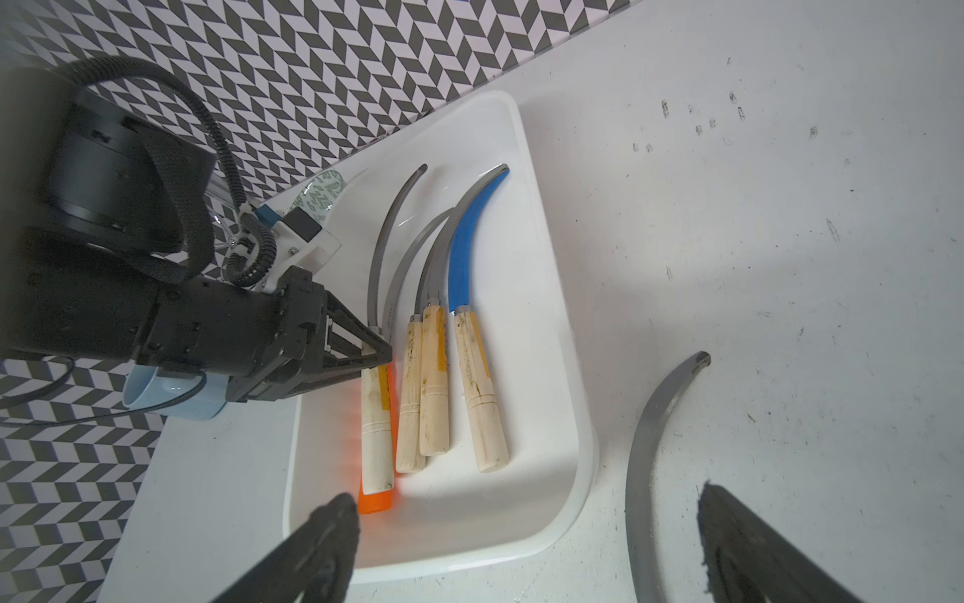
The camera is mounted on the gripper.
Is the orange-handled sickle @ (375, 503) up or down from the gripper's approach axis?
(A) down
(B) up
A
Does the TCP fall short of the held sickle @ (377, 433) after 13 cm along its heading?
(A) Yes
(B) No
A
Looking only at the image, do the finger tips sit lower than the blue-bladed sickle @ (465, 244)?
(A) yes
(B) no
A
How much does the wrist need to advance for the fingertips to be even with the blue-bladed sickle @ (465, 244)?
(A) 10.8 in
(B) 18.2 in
A
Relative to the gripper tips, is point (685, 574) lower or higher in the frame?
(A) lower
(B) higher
A
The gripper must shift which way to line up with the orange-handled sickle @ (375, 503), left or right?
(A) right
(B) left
B
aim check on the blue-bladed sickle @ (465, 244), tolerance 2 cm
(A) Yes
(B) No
B
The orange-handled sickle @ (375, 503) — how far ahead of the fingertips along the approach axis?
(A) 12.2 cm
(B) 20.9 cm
A
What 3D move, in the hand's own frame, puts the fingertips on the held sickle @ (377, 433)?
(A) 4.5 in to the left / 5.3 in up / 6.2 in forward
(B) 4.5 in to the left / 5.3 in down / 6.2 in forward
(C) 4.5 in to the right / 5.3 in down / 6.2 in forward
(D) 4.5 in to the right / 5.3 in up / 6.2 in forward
B
